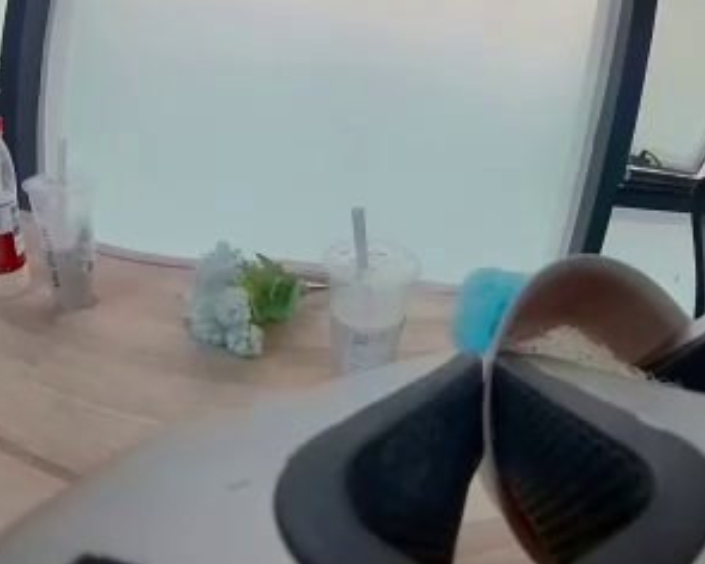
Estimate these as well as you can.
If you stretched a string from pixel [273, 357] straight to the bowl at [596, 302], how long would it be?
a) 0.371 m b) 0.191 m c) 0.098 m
a)
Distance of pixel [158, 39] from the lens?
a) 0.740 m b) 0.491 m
a)
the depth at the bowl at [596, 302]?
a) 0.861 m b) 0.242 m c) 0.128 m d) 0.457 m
c)
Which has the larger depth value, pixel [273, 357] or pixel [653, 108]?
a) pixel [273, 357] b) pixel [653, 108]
b)
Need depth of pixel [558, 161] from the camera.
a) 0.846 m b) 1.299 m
a)
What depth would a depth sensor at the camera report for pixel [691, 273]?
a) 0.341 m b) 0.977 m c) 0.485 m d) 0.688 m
b)
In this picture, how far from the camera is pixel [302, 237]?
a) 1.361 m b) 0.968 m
b)
